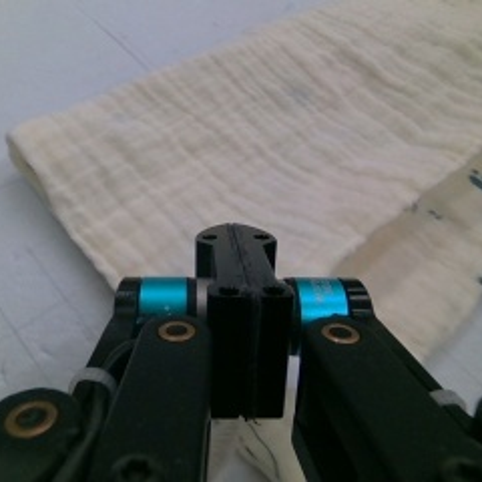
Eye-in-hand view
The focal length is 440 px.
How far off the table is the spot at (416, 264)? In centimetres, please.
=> 0.0 centimeters
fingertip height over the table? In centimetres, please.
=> 4.8 centimeters
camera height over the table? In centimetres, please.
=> 14.6 centimeters
